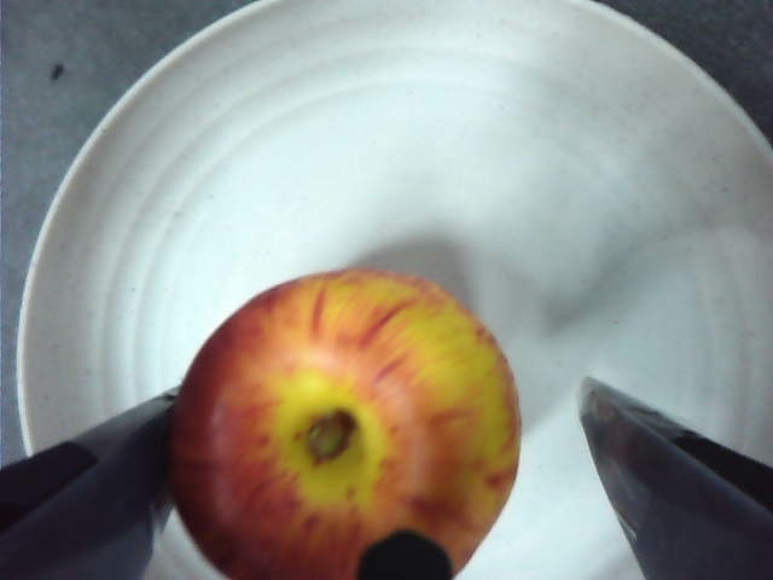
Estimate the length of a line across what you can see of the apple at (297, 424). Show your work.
Actual size ≈ 6.4 cm
Edges: (170, 424), (519, 424)
Size in the image = 519 - 170 = 349 px
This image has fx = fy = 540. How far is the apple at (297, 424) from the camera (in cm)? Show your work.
Distance from the camera = focal length · actual size / size in the image = 540 · 6.4 / 349 = 9.9 cm
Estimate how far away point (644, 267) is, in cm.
13.9
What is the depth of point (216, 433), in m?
0.093
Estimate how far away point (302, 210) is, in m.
0.147
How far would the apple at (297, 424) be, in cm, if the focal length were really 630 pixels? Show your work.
Distance from the camera = focal length · actual size / size in the image = 630 · 6.4 / 349 = 11.6 cm
